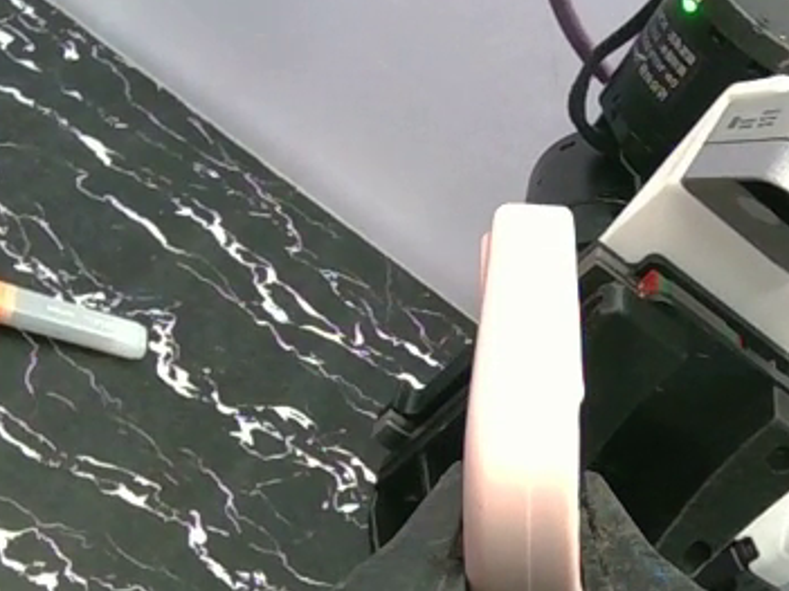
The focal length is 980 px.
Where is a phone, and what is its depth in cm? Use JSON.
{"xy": [529, 380], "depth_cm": 10.3}
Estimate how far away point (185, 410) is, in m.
0.56
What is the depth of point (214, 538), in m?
0.52
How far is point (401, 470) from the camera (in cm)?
25.7
